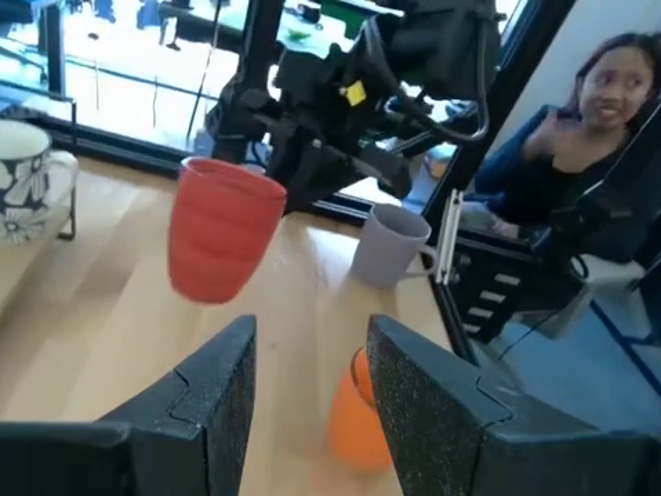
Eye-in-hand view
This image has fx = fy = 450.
What is the maximum extent of the red mug near (229, 205) in cm? Answer: 11.4 cm
Compared to 18 cm, is the red mug near (229, 205) wider? Answer: No
At what distance from the camera does the red mug near (229, 205) appear in cm? Answer: 32.5 cm
